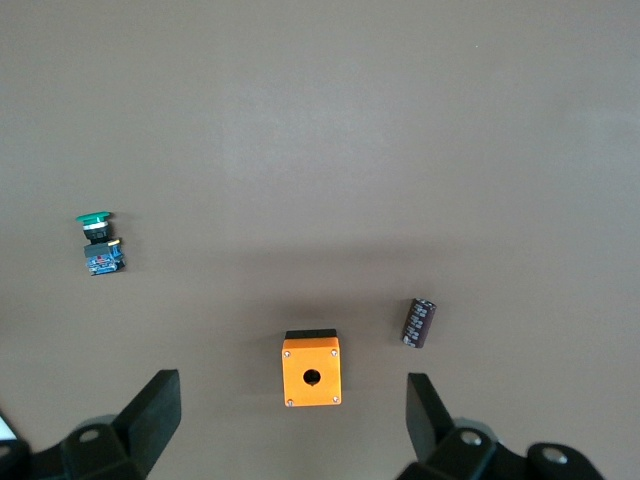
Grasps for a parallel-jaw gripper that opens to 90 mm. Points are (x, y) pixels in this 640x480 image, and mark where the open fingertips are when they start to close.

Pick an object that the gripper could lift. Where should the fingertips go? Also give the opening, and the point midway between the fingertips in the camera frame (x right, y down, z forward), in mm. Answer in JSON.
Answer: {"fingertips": [[400, 316], [434, 325]], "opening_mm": 49, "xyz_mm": [132, 110, 538]}

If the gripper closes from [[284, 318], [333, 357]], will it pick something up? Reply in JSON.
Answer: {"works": false, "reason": "finger_hits_object"}

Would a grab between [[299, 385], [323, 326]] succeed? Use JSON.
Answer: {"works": false, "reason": "finger_hits_object"}

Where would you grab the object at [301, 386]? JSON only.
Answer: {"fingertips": [[278, 368], [345, 364]]}

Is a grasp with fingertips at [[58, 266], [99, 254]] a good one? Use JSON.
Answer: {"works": false, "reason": "finger_hits_object"}

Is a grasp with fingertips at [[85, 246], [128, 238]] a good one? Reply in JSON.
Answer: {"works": true}

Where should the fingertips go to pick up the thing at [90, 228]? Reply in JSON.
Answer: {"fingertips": [[93, 209], [119, 273]]}

